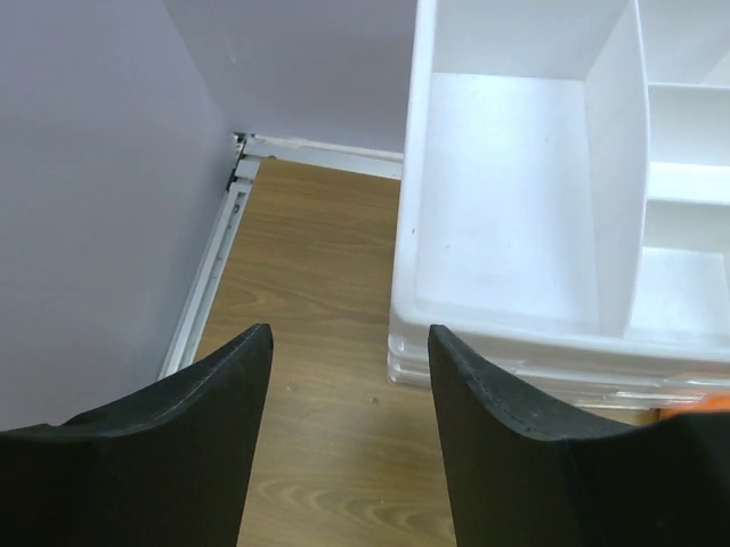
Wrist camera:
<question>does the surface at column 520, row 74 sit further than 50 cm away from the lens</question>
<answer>no</answer>
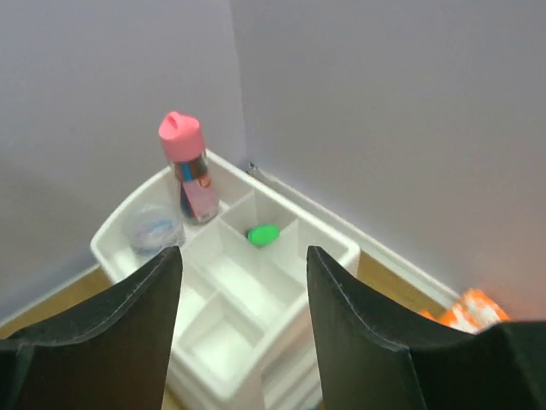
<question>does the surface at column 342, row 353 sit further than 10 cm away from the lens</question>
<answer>no</answer>
